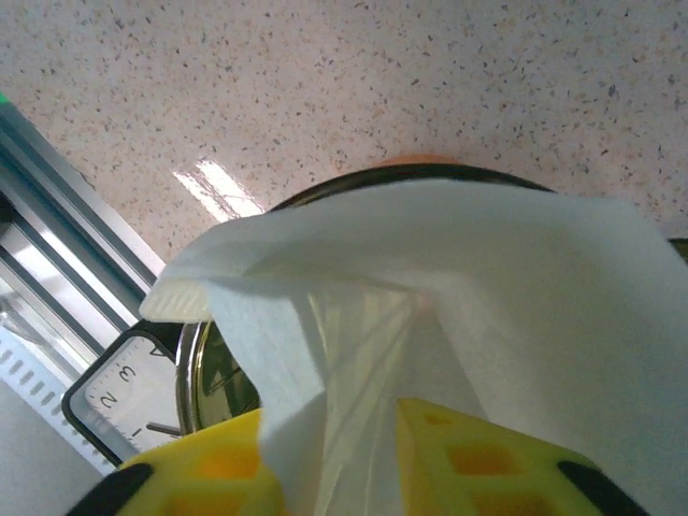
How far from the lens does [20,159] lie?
0.879 ft

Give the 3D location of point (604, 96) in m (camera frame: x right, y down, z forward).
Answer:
(0.129, -0.083, 0.208)

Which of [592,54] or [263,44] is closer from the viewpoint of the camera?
[592,54]

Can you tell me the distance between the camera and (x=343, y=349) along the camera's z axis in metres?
0.119

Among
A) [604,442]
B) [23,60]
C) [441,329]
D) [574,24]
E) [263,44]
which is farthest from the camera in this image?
[23,60]

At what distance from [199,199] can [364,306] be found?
6.62 inches

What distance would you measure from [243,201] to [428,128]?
4.50 inches

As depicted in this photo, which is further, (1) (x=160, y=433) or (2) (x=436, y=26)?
(1) (x=160, y=433)

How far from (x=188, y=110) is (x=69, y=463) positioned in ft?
0.964

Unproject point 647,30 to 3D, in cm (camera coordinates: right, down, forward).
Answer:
(14.4, -11.0, 19.8)

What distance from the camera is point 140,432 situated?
27.4cm

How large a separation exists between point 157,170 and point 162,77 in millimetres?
53

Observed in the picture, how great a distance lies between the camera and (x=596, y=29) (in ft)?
0.660

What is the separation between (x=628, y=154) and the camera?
0.213 meters

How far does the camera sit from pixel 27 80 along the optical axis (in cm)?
25.3

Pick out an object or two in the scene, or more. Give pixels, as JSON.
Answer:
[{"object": "pleated white paper filter", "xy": [452, 269]}]

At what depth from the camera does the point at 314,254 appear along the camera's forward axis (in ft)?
0.281

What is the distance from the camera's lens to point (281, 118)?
0.236 m
